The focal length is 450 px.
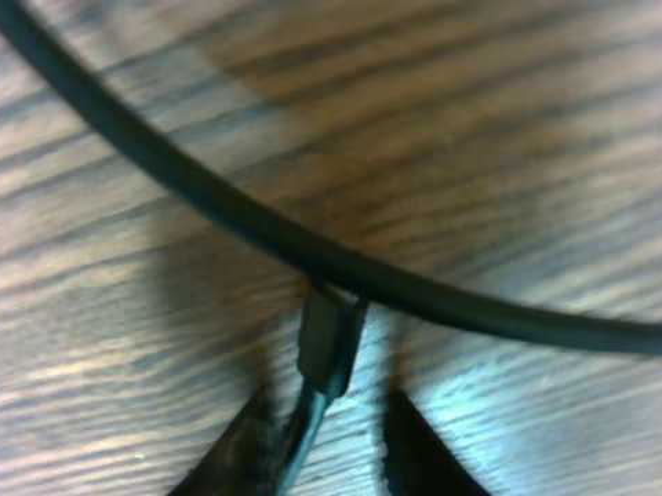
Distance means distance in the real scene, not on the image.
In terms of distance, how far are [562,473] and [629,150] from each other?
0.078m

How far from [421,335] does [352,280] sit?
20mm

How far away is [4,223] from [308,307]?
0.190 feet

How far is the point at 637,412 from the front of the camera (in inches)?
3.79

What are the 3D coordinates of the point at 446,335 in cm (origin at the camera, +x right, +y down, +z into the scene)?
(2.3, 1.8, 9.0)

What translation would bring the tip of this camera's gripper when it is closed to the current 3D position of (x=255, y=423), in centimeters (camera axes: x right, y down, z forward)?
(-1.4, -0.5, -2.1)

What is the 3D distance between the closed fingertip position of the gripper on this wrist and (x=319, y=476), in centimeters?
2.6

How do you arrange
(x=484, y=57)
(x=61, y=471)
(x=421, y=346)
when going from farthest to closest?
(x=61, y=471) > (x=421, y=346) > (x=484, y=57)

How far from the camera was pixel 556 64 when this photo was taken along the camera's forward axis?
0.219 ft

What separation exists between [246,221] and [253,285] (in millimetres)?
14

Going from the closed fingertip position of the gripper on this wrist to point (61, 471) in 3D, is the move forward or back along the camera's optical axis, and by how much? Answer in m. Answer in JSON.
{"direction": "forward", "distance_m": 0.018}

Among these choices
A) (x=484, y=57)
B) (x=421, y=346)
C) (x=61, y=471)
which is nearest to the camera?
(x=484, y=57)

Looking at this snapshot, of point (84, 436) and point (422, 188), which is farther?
point (84, 436)

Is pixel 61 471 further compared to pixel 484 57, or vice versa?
pixel 61 471

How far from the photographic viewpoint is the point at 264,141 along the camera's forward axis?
0.074 meters

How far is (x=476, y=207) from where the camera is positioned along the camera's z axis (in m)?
0.077

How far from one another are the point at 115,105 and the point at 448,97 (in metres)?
0.053

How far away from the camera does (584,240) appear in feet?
0.260

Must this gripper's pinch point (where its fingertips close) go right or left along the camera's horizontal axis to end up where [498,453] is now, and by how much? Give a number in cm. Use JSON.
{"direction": "right", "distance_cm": 3.7}

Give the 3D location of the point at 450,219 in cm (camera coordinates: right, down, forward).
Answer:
(2.1, -0.5, 7.8)

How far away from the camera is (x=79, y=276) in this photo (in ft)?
0.286

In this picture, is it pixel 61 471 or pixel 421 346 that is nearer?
pixel 421 346

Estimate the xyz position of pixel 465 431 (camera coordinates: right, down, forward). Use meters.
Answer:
(0.031, 0.042, 0.101)

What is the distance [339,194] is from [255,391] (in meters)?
0.049

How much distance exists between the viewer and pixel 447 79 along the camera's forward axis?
69 mm

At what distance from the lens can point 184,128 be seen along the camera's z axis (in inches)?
2.91

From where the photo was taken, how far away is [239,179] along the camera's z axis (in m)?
0.077
